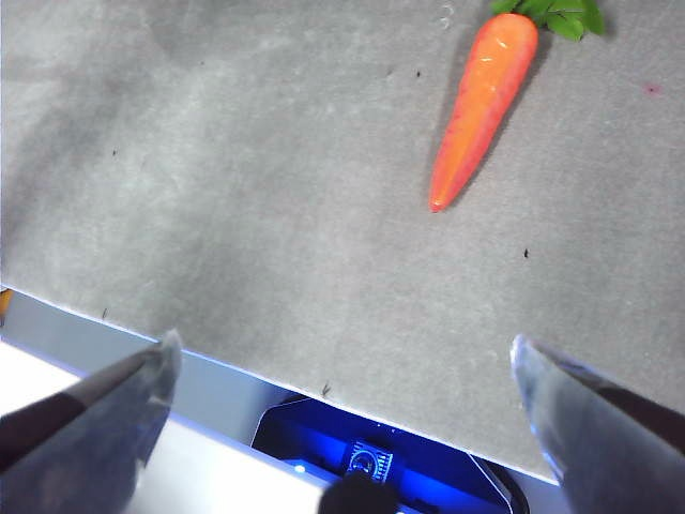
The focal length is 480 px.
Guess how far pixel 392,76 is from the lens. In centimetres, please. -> 38.3 cm
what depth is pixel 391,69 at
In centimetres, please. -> 38.5 cm
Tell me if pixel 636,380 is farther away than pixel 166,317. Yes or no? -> no
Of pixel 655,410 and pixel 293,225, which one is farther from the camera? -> pixel 293,225
